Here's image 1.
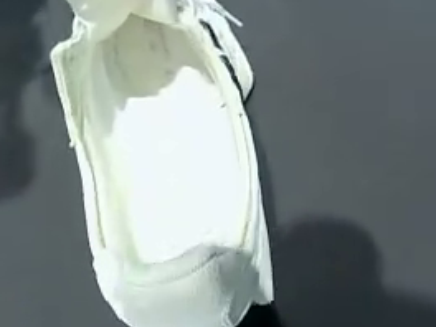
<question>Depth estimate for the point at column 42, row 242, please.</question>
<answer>23.1 cm.</answer>
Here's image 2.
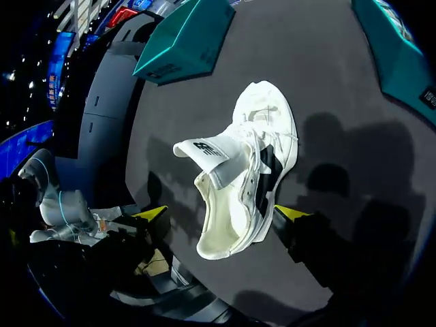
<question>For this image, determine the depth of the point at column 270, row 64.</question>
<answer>24.6 cm.</answer>
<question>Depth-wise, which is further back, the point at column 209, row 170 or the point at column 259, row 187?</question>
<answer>The point at column 259, row 187.</answer>
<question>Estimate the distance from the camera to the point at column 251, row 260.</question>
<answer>24.4 cm.</answer>
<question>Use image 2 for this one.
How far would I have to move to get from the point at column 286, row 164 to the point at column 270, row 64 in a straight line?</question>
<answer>21.1 cm.</answer>
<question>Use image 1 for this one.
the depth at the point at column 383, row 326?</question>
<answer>18.7 cm.</answer>
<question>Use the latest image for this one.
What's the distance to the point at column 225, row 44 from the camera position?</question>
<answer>33.0 cm.</answer>
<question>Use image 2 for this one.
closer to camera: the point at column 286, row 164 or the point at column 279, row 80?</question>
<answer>The point at column 286, row 164.</answer>
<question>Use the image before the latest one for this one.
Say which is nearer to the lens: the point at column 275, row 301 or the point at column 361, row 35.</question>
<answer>The point at column 275, row 301.</answer>
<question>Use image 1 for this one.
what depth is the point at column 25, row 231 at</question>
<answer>23.5 cm.</answer>
